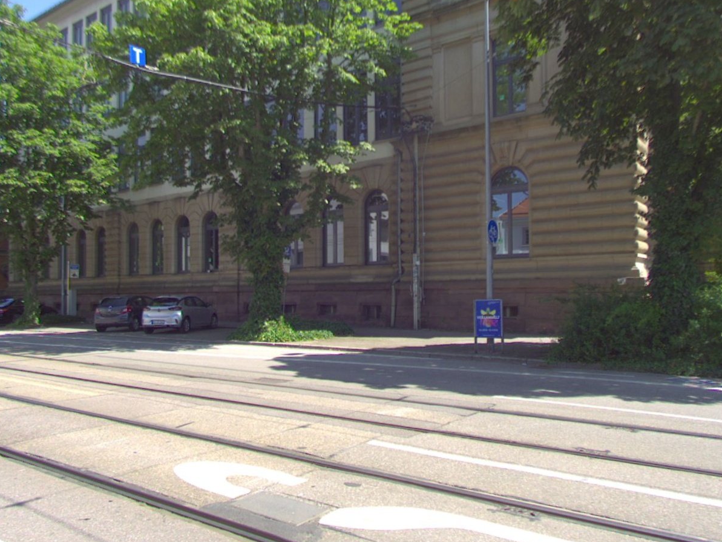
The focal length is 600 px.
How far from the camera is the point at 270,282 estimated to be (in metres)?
19.3

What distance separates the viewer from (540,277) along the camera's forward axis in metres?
19.5

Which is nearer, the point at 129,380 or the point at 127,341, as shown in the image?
the point at 129,380

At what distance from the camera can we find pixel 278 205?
59.2ft

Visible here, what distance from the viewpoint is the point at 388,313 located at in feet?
75.5

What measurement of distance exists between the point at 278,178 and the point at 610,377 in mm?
12547

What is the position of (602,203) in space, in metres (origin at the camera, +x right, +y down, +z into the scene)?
(7.32, -1.99, 18.56)

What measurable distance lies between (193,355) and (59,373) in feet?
13.1

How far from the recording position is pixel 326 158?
18.7m

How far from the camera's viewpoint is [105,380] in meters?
10.5

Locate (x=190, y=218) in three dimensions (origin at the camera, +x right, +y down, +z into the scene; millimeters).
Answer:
(-8664, -2609, 30570)

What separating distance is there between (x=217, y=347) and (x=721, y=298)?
1283cm

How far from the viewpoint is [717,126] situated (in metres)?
13.1

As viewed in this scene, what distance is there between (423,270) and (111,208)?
1588 centimetres

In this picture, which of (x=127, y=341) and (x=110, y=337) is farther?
(x=110, y=337)

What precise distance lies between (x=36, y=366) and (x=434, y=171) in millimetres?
14317

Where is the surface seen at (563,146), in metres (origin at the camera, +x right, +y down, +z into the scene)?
(6.41, -3.84, 19.33)

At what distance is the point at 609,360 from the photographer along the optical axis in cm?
1230

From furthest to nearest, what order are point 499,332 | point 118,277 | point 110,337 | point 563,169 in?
1. point 118,277
2. point 110,337
3. point 563,169
4. point 499,332

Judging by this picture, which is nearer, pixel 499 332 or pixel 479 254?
pixel 499 332

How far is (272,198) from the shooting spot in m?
18.7

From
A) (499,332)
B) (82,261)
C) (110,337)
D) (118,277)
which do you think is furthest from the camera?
(82,261)

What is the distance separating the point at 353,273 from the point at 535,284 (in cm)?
776
